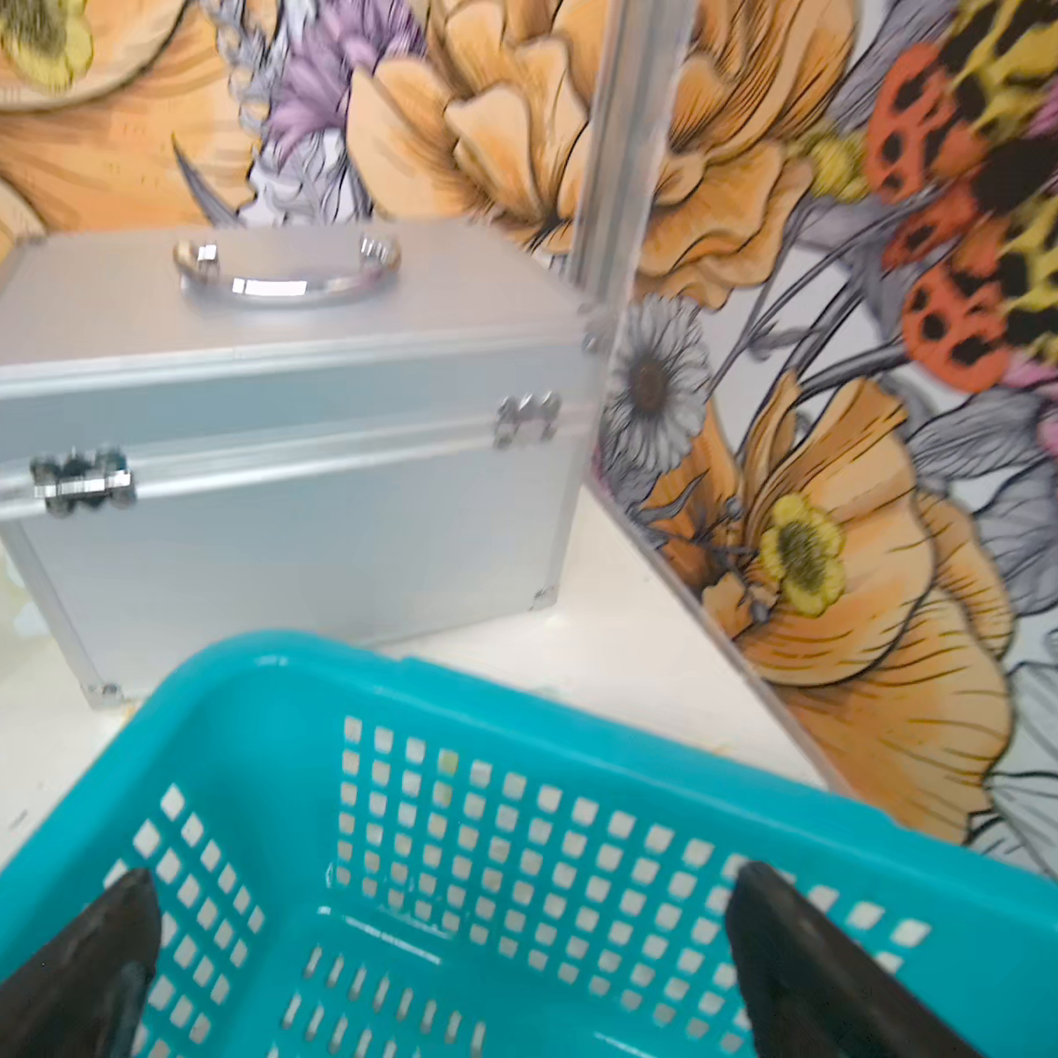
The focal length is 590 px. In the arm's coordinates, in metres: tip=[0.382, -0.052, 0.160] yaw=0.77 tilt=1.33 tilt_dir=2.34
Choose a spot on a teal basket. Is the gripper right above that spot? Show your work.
Teal basket: at (535, 734)
Where the gripper would land: below the image
Error right in the image ≈ 0.028 m
Error up in the image ≈ 0.063 m
Image right, in the arm's axes = (cos(yaw), sin(yaw)) = (cos(0.77), sin(0.77)) = (0.718, 0.696)
Image up, in the arm's axes = (-sin(yaw), cos(yaw)) = (-0.696, 0.718)
Move = error right · image right + error up · image up = 0.028 · (0.718, 0.696) + 0.063 · (-0.696, 0.718) = (-0.024, 0.065) m
New position = tip + move = (0.382, -0.052) + (-0.024, 0.065) = (0.358, 0.013) m
Distance to move = √((-0.024)² + 0.065²) = 0.069 m
Lined up (within 0.02 m)? 0.069 ≥ 0.02, so no
